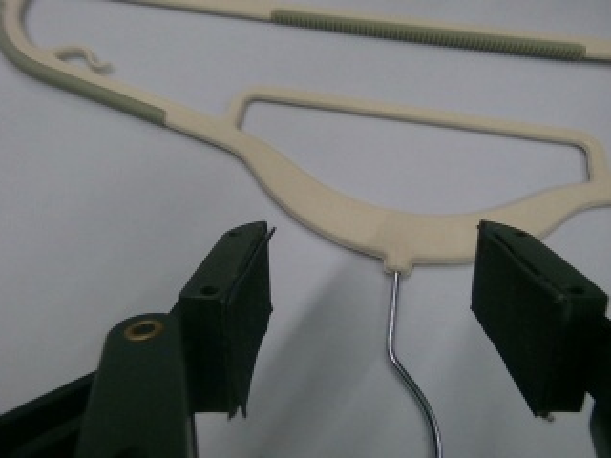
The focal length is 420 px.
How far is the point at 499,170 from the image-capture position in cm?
15.9

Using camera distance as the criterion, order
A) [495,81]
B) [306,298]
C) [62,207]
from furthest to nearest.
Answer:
1. [495,81]
2. [62,207]
3. [306,298]

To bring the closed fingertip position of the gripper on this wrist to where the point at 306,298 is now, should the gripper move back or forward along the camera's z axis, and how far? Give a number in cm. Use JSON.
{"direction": "forward", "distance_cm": 2.5}

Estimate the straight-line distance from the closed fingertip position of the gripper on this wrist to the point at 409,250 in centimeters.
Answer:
3.6

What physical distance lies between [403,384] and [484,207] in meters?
0.072

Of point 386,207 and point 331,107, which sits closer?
point 386,207

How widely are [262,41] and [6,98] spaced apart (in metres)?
0.114

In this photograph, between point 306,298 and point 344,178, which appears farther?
point 344,178

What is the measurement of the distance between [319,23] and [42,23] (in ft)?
0.441

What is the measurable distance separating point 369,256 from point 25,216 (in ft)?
0.412

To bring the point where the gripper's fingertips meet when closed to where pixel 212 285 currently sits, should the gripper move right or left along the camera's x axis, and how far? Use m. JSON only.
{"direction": "left", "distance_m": 0.033}

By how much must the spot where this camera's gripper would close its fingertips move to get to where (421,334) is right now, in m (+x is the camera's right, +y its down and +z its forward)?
(0.020, 0.026, 0.018)

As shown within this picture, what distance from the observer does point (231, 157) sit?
16.6cm

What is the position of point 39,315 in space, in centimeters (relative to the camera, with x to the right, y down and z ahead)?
(-8.6, 2.8, 13.9)

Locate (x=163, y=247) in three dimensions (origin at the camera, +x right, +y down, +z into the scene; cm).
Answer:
(-5.0, 0.6, 14.9)

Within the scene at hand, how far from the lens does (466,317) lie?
13.2 centimetres

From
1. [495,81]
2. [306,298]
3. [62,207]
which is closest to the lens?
[306,298]

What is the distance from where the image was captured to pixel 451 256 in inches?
5.55

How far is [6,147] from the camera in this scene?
6.77 inches

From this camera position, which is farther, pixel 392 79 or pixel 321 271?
pixel 392 79

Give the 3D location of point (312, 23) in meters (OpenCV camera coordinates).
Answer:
(0.004, -0.100, 0.202)

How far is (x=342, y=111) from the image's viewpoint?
0.576ft

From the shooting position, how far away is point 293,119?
0.572 ft

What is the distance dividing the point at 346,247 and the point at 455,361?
2.02 inches

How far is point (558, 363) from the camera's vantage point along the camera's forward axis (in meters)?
0.064

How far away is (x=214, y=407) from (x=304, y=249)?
7.9cm

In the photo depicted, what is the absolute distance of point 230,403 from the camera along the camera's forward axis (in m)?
0.071
